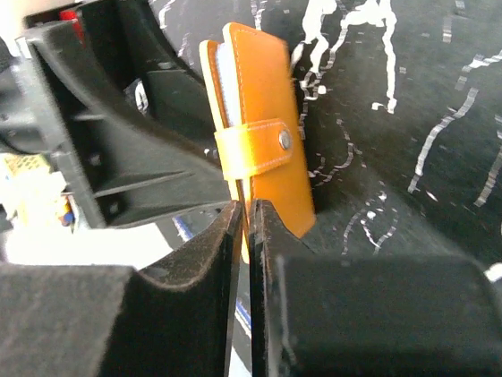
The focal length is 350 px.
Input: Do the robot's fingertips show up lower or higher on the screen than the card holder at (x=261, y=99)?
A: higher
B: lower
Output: B: lower
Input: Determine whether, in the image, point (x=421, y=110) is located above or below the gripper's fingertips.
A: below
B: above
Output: B: above
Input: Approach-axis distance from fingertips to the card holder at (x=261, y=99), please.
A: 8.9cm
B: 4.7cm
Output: B: 4.7cm
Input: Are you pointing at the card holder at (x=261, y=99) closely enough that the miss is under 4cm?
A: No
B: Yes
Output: B: Yes
